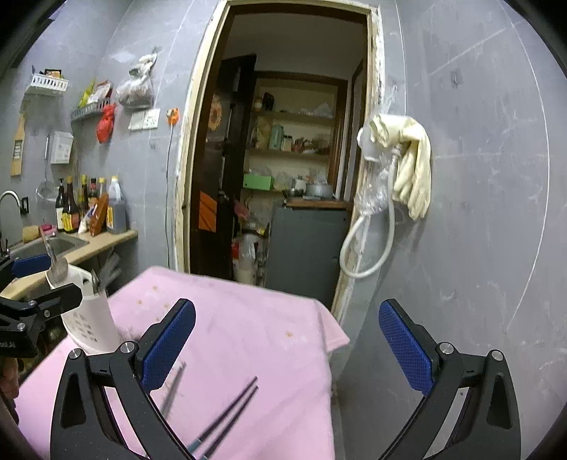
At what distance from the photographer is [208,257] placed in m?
1.691

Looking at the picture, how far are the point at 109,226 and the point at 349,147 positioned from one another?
68.98 inches

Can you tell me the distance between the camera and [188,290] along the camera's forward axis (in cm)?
47.0

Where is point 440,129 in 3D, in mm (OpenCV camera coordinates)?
(427, -302, 430)

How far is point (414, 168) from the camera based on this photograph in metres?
0.503

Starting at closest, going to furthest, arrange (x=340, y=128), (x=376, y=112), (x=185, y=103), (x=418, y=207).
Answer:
(x=418, y=207), (x=376, y=112), (x=185, y=103), (x=340, y=128)

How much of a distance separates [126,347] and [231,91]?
5.890 feet

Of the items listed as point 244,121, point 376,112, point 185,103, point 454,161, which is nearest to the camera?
point 454,161

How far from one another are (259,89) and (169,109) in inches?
58.36

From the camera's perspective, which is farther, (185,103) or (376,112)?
(185,103)

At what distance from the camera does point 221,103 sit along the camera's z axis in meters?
1.398

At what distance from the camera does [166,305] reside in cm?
40.9

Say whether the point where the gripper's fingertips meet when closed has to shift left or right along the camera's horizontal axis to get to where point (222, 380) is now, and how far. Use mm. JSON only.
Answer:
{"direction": "left", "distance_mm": 96}

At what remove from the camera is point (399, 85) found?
1.959 ft

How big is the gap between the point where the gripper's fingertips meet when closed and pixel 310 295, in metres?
1.184

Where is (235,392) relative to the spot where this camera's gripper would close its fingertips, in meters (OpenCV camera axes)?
(-0.073, 0.185, 0.122)

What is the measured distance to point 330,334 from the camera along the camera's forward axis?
516mm

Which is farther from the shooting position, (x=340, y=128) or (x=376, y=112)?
(x=340, y=128)

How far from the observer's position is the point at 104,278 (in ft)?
0.716

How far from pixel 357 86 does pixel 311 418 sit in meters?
2.030

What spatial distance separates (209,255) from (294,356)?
4.874 ft

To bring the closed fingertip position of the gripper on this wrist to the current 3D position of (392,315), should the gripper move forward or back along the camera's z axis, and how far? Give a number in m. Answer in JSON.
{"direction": "back", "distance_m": 0.038}

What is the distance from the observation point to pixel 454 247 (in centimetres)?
38.6

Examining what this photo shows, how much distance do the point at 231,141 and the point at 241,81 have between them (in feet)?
1.706

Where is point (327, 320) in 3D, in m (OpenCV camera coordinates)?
(0.106, 0.208, 0.523)

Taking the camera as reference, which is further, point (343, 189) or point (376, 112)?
point (343, 189)

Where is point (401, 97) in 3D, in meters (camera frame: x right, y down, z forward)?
(0.438, -0.538, 0.609)
